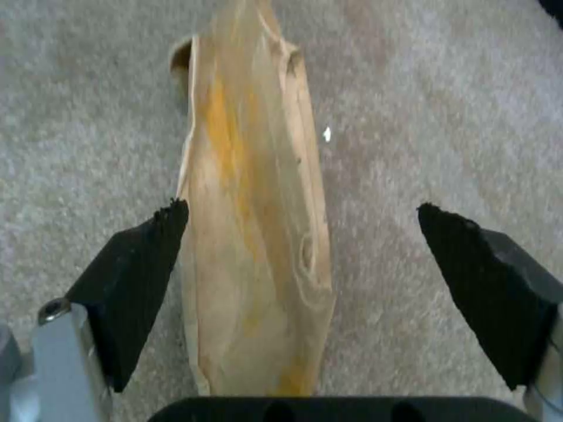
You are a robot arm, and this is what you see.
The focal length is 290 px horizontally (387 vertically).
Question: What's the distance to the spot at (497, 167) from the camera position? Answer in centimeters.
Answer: 27.5

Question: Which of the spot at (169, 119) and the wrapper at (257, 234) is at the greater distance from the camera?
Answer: spot at (169, 119)

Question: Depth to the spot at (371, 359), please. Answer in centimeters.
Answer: 17.3

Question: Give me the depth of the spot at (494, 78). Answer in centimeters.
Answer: 33.1

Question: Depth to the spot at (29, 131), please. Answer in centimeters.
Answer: 16.4

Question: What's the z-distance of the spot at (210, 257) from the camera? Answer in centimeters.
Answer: 15.1

